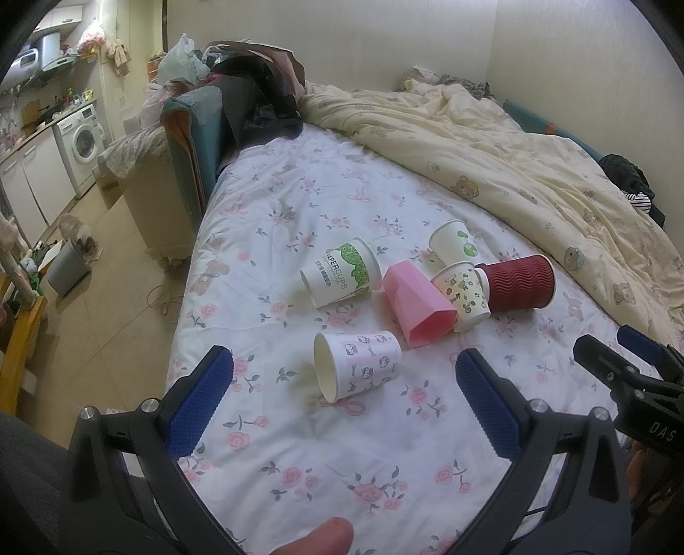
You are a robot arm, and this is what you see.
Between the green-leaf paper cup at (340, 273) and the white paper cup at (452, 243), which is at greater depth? The white paper cup.
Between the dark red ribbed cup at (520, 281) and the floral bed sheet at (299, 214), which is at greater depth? The floral bed sheet.
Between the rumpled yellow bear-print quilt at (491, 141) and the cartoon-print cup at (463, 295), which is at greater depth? The rumpled yellow bear-print quilt.
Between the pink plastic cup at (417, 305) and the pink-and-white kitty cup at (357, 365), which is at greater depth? The pink plastic cup.
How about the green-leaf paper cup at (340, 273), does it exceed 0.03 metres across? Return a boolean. True
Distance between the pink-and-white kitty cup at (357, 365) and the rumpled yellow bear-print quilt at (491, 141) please Roughly 0.915 metres.
